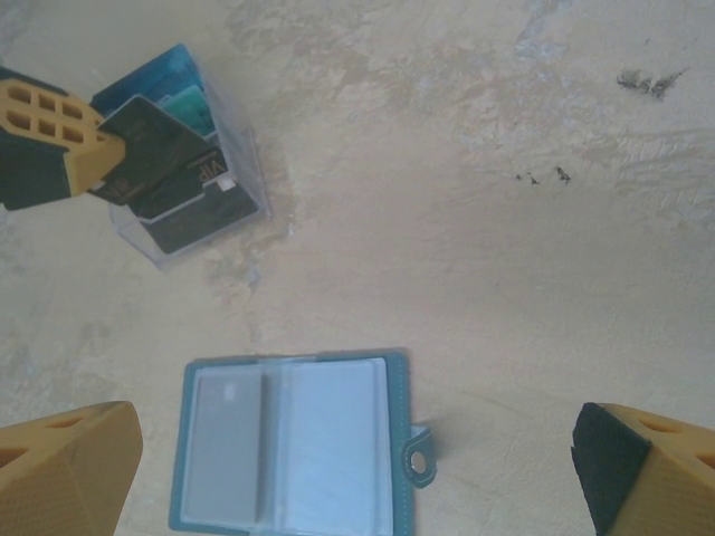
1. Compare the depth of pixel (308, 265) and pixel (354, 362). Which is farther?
Pixel (308, 265).
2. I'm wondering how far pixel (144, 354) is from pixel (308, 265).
14.7 cm.
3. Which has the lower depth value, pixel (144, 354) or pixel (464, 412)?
Pixel (464, 412).
